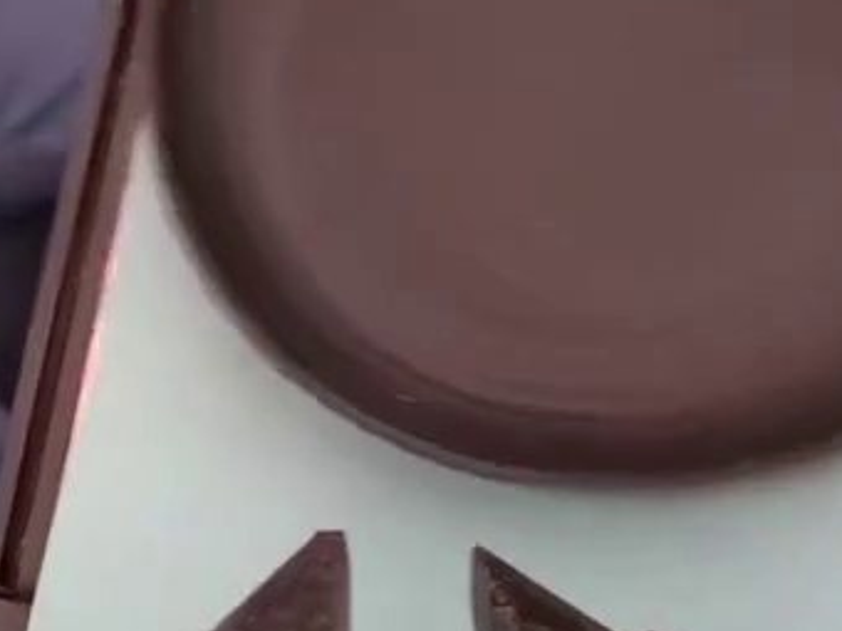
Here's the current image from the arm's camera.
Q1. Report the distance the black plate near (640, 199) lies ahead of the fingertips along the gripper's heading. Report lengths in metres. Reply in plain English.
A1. The along-axis distance from the fingertips to the black plate near (640, 199) works out to 0.079 metres.

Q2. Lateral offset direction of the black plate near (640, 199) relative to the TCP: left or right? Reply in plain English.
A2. In this image, the black plate near (640, 199) sits on the gripper's right.

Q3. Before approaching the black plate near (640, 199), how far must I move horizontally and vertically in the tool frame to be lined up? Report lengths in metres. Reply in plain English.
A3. Aligning the claw with the black plate near (640, 199) in the tool frame takes 0.057 metres right and 0.040 metres up.

